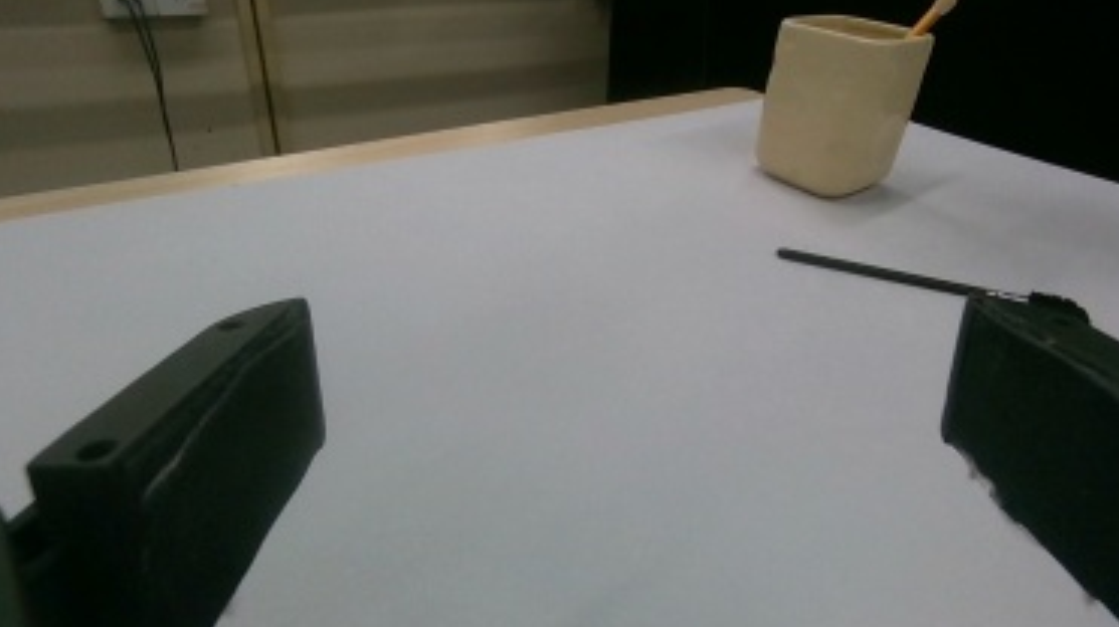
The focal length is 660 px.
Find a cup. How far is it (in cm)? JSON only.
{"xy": [849, 64], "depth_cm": 41.9}
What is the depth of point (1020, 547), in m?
0.22
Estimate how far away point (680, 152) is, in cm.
52.9
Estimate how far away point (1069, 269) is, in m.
0.40
